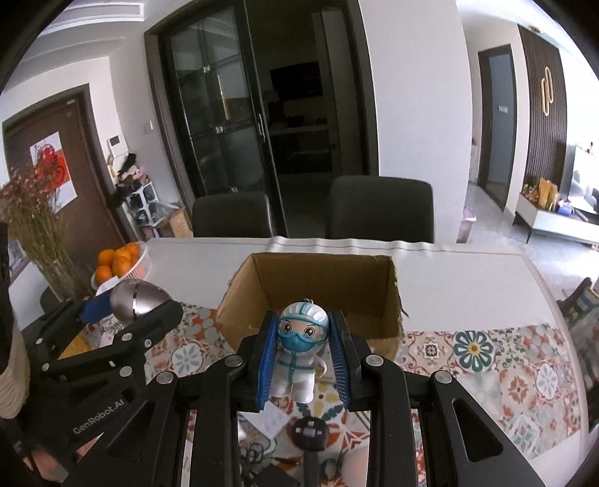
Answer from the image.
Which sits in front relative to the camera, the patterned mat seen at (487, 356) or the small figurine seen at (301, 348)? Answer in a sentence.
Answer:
For the patterned mat seen at (487, 356) versus the small figurine seen at (301, 348), closer to the camera is the small figurine.
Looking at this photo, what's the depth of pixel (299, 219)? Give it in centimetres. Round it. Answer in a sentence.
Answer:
The estimated depth of pixel (299, 219) from the camera is 231 centimetres.
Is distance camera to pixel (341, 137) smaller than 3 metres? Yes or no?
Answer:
Yes.
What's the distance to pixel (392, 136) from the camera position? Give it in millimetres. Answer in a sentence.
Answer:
Pixel (392, 136) appears at a camera distance of 1124 millimetres.
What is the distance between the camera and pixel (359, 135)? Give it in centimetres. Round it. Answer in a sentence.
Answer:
From where the picture was taken, pixel (359, 135) is about 134 centimetres away.
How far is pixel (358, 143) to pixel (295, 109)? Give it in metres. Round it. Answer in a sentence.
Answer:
As the crow flies, pixel (358, 143) to pixel (295, 109) is 1.95 metres.
